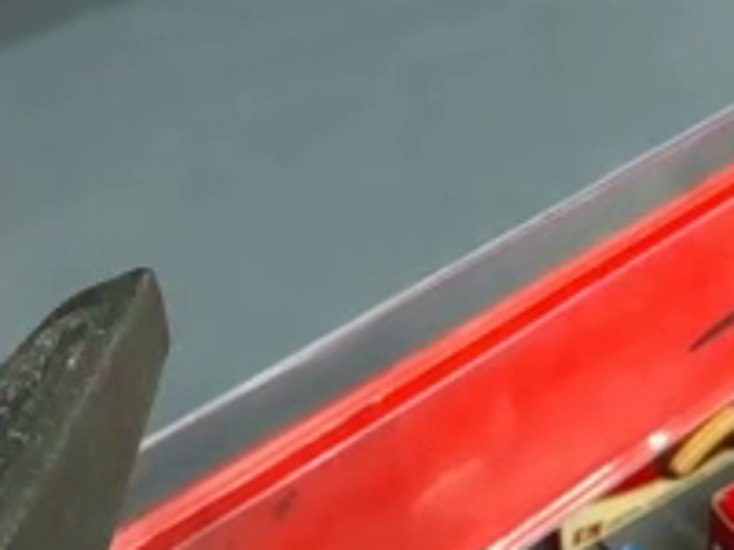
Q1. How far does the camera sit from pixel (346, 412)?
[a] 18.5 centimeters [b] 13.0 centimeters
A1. a

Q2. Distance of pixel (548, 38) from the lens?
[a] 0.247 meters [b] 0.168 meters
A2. a

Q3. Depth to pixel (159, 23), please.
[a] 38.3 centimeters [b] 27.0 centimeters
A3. b

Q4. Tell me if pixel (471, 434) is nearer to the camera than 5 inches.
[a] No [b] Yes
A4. a

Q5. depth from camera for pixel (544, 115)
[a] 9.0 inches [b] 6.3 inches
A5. a

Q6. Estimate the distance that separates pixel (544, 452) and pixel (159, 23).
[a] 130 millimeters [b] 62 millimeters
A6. a

